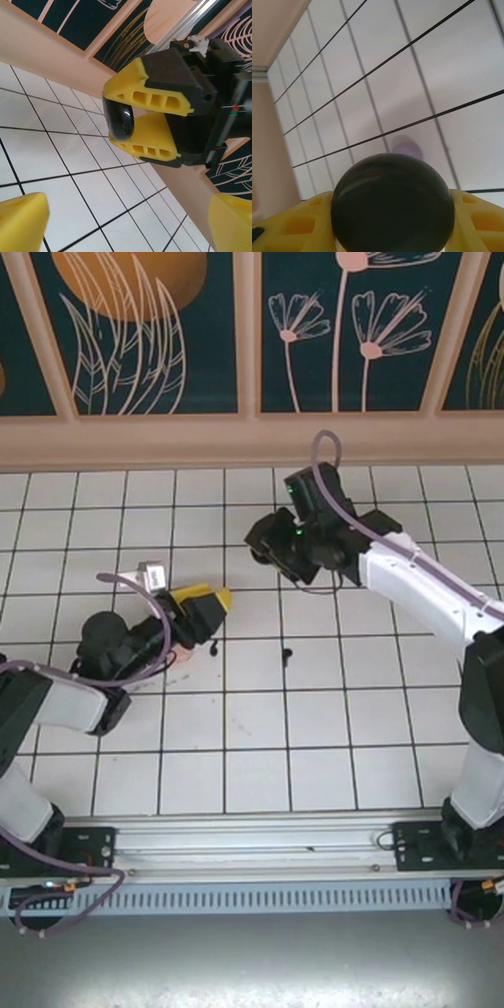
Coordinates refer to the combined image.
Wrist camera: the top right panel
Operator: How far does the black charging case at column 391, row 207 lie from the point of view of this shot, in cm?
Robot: 6.8 centimetres
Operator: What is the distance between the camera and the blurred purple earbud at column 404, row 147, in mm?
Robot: 282 millimetres
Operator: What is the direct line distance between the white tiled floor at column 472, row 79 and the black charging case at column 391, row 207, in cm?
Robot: 19.9 centimetres
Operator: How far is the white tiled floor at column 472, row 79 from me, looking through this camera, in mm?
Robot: 222 millimetres
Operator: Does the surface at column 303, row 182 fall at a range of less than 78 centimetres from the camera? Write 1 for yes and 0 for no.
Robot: 1
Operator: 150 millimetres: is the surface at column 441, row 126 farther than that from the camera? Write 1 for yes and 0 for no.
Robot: 1
